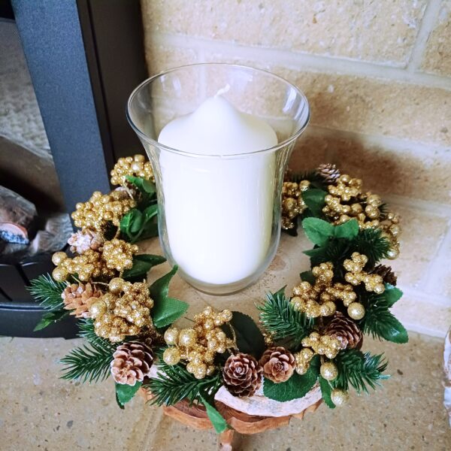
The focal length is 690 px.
**Question:** length the white pillar candle near x=218, y=192 please
[A] 68 mm [B] 148 mm
**Answer:** [B]

**Question:** Width of the brown pinecone near x=131, y=362 please.
[A] 32 mm [B] 58 mm
**Answer:** [A]

**Question:** Estimate depth: the white pillar candle near x=218, y=192.
[A] 99 mm [B] 523 mm [C] 301 mm [D] 173 mm
**Answer:** [B]

